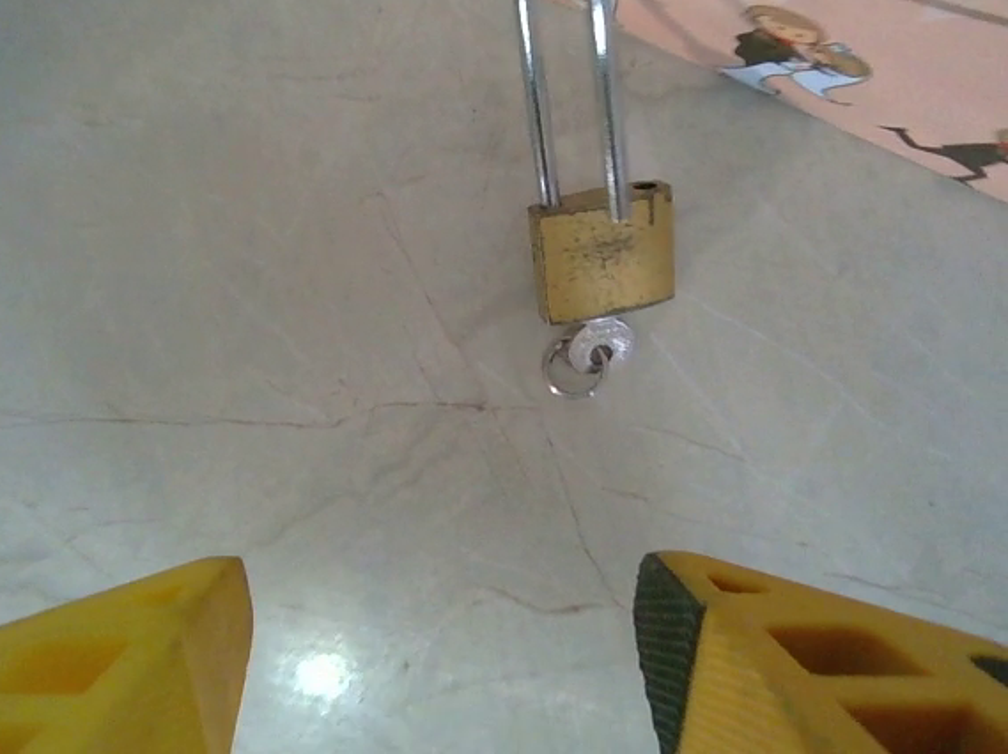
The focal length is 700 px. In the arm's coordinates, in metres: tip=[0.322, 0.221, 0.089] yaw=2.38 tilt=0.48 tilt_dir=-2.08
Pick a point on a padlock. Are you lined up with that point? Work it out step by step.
Padlock: pixel (604, 239)
Going straight down, the gripper lands at: (484, 474)
Error right in the picture ~ 0.027 m
Error up in the picture ~ 0.054 m
Picture right, in the arm's axes = (cos(yaw), sin(yaw)) = (cos(2.38), sin(2.38)) = (-0.724, 0.690)
Picture up, in the arm's axes = (-sin(yaw), cos(yaw)) = (-0.690, -0.724)
Move = error right * picture right + error up * picture up = 0.027 * (-0.724, 0.690) + 0.054 * (-0.690, -0.724) = (-0.057, -0.020) m
Goal = tip + move = (0.322, 0.221) + (-0.057, -0.020) = (0.265, 0.201) m
Distance to move = sqrt((-0.057)**2 + (-0.020)**2) = 0.060 m
Lined up (within 0.02 m)? 0.060 >= 0.02, so no
